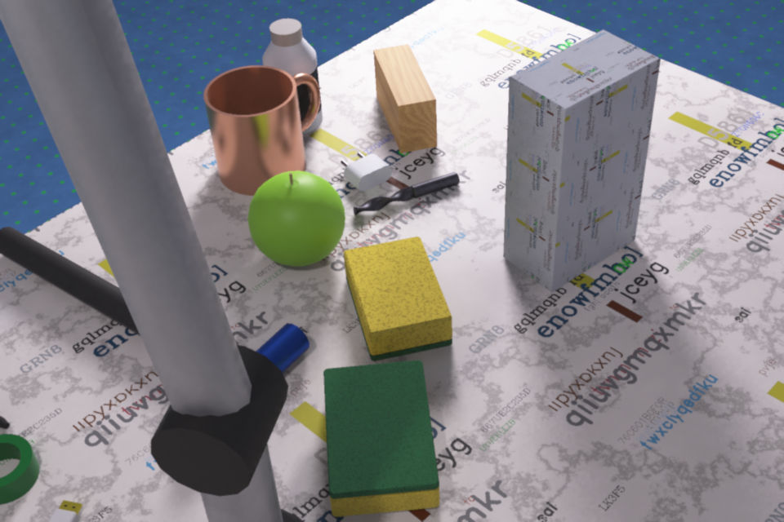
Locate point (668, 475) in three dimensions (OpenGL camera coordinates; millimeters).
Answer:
(192, -149, -745)

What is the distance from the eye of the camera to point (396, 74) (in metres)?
1.038

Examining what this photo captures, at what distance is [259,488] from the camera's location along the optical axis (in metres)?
0.605

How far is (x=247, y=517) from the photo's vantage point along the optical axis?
2.017 feet

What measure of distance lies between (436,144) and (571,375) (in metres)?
0.314

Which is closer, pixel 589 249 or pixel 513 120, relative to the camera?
pixel 513 120

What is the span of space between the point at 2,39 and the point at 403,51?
231.5 centimetres

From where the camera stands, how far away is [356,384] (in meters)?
0.783

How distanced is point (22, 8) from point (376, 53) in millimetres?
686

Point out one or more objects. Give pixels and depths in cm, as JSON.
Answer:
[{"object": "box", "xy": [576, 157], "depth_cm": 80.2}, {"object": "mug", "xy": [259, 134], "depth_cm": 95.2}]

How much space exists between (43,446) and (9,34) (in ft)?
1.466

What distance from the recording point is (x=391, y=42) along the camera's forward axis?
1188 mm

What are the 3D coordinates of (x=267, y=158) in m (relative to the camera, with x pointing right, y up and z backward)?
(-0.113, 0.093, -0.971)

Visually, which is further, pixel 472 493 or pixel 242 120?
pixel 242 120

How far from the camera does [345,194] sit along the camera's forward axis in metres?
0.993

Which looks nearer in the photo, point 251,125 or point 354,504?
point 354,504

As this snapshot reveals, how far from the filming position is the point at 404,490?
71.6 cm

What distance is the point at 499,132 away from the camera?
3.457 ft
